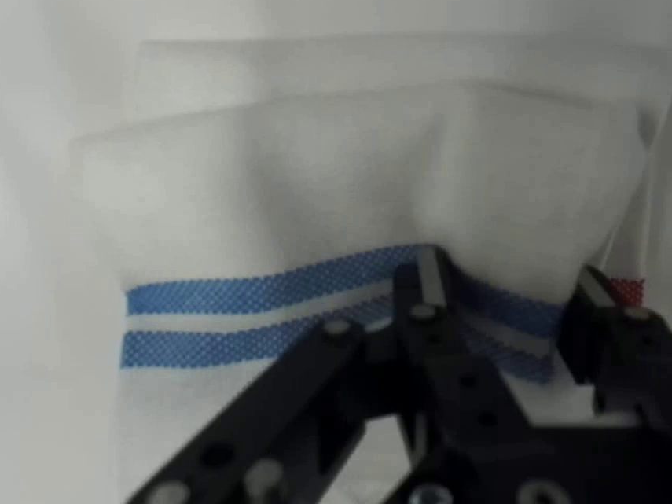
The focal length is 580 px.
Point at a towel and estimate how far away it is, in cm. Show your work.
Location: (263, 194)
Opposite edges: (117, 272), (645, 194)
Size in pixels = sqrt((645 - 117)^2 + (272 - 194)^2) = 534 px
Actual size: about 16.6 cm
Distance = focal length * actual size / size in pixels = 580 * 16.6 / 534 = 18.0 cm
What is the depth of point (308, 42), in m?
0.17
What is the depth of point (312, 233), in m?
0.17
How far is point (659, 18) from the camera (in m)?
0.16
